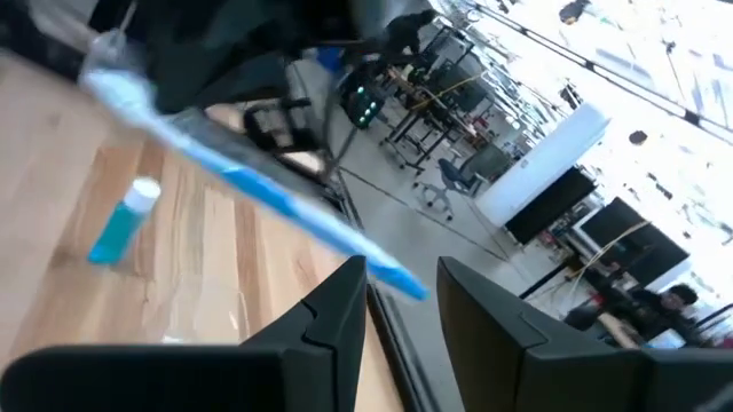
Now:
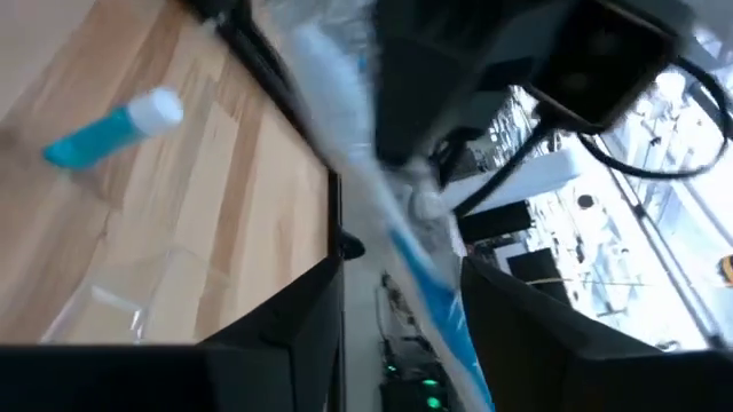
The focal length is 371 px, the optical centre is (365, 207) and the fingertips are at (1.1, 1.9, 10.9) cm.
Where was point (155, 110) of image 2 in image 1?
[139, 192]
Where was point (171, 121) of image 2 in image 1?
[153, 197]
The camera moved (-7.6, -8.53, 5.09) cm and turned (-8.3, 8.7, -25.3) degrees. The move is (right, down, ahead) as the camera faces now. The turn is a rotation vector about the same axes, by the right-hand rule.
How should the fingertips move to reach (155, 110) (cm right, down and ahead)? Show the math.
Same point in image 1: (139, 192)
Lens distortion: small
Corrected for the turn = (139, 192) rotated by (8.3, -8.7, 25.3) degrees = (90, 10)
Parallax in y = 10 − 110 = -100 px
Pixels from centre = 10 − 207 = -197 px
Depth = (focal length × move down − pixels from centre × move ahead) ÷ parallax = (371 × (-8.53) − (-197) × 5.09) ÷ (-100) = (-3164.63 − (-1002.73)) ÷ (-100) = -2161.9 ÷ (-100) = 21.6 cm
Right of the camera ≈ -12.4 cm
Down from the camera ≈ -5.7 cm
From the fingertips = (right, down, depth) − fingertips = (-12.4, -5.7, 21.6) − (1.1, 1.9, 10.9) = (-13.5, -7.6, 10.7) cm
Between the fingers? no
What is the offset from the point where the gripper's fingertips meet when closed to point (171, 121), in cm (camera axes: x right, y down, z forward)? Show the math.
Same point in image 1: (153, 197)
Lens distortion: small
Corrected for the turn = (153, 197) rotated by (8.3, -8.7, 25.3) degrees = (105, 24)
Parallax in y = 24 − 121 = -97 px
Pixels from centre = 24 − 207 = -183 px
Depth = (focal length × move down − pixels from centre × move ahead) ÷ parallax = (371 × (-8.53) − (-183) × 5.09) ÷ (-97) = (-3164.63 − (-931.47)) ÷ (-97) = -2233.16 ÷ (-97) = 23.0 cm
Right of the camera ≈ -12.2 cm
Down from the camera ≈ -5.3 cm
From the fingertips = (right, down, depth) − fingertips = (-12.2, -5.3, 23.0) − (1.1, 1.9, 10.9) = (-13.3, -7.2, 12.1) cm
Between the fingers? no
